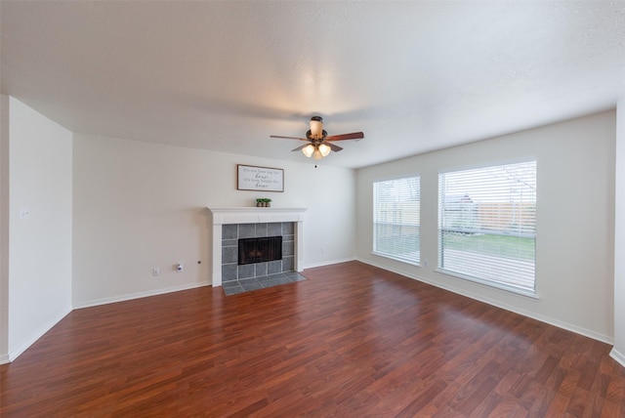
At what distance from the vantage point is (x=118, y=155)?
124 inches

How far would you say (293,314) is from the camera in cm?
277

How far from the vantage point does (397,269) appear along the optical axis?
14.8ft

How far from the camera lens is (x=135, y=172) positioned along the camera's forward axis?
3.26m

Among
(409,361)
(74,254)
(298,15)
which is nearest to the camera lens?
(298,15)

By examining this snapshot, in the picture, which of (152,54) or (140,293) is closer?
(152,54)

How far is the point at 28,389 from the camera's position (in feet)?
5.36

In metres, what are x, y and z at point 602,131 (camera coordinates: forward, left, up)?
(2.25, -3.02, 0.81)

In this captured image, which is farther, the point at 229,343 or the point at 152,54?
the point at 229,343

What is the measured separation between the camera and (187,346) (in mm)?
2148

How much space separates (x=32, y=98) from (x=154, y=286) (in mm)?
2653

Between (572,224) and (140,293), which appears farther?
(140,293)

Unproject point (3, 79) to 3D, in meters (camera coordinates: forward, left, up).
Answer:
(1.71, 2.45, 1.03)

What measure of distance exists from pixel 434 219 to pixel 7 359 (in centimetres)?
537

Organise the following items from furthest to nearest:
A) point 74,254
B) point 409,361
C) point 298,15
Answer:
1. point 74,254
2. point 409,361
3. point 298,15

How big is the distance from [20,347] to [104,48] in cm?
281

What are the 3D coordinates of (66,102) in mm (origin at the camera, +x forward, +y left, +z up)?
(2082, 2377, 1035)

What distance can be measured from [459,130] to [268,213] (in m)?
3.32

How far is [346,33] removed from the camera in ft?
4.16

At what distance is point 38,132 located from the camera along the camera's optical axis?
2.29 meters

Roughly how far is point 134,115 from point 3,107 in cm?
92

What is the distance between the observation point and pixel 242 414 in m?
1.45

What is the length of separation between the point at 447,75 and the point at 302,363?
105 inches
